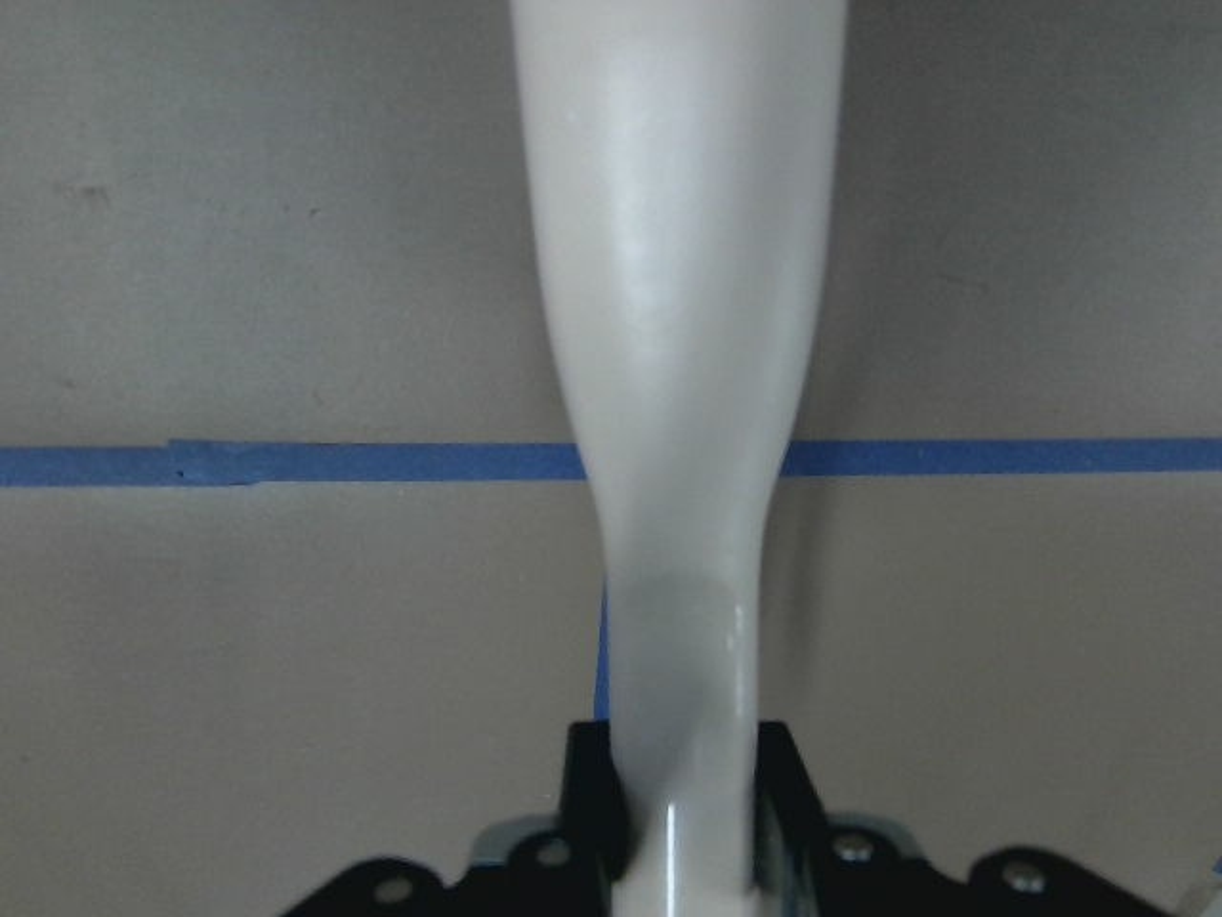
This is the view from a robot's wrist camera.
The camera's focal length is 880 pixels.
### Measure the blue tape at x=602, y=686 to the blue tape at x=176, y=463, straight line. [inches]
4.7 inches

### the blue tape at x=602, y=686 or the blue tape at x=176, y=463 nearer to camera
The blue tape at x=176, y=463

